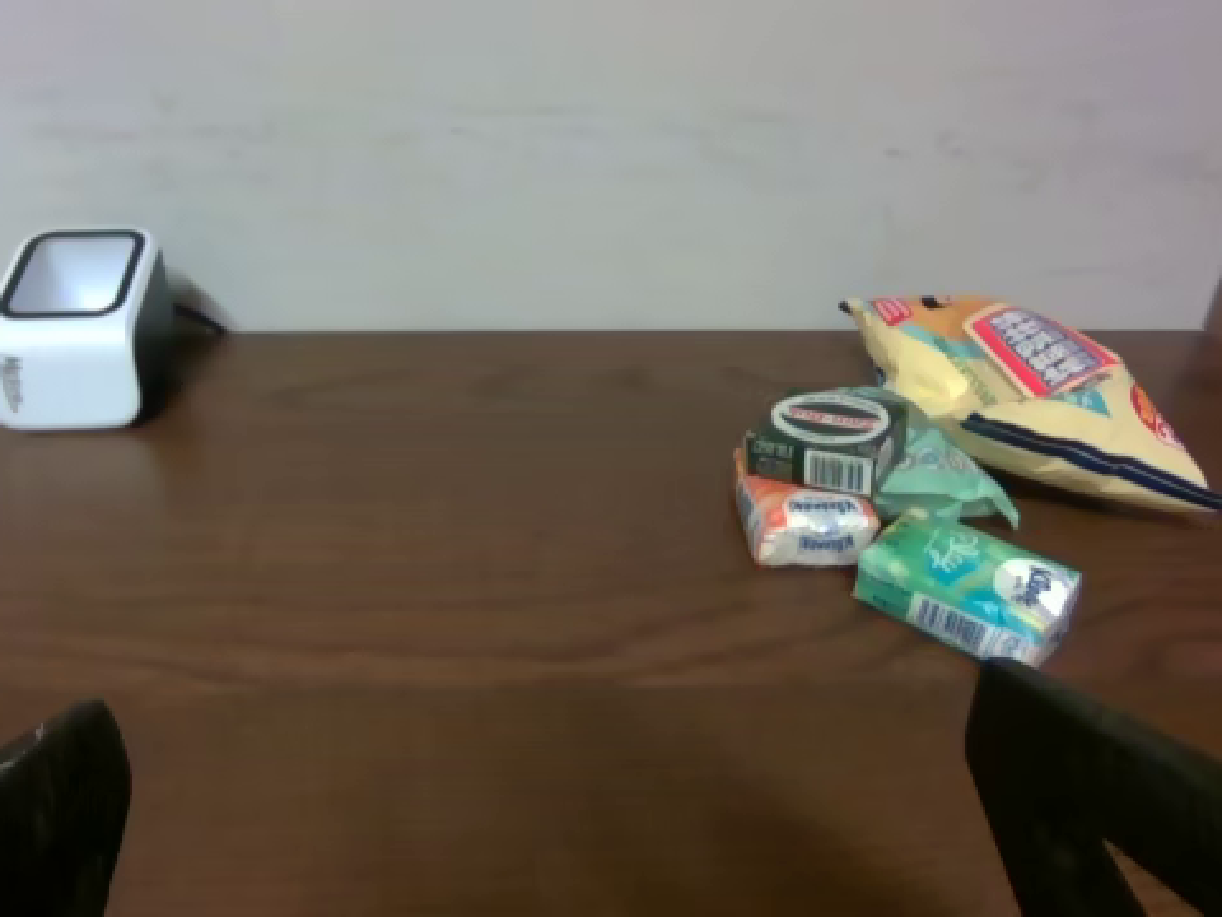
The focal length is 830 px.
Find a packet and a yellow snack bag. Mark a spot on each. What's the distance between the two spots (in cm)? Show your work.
Packet: pixel (976, 589), depth ≈ 32.7 cm
Yellow snack bag: pixel (1017, 421), depth ≈ 38.8 cm
Difference across the image ≈ 8.7 cm
Depth difference = 38.8 - 32.7 = 6.1 cm
Distance = sqrt(difference across the image^2 + depth difference^2) = sqrt(8.7^2 + 6.1^2) = 10.6 cm
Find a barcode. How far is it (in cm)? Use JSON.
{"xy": [841, 472], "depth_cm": 38.5}
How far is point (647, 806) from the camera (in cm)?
27.7
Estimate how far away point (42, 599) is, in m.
0.361
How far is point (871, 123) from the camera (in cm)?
56.1
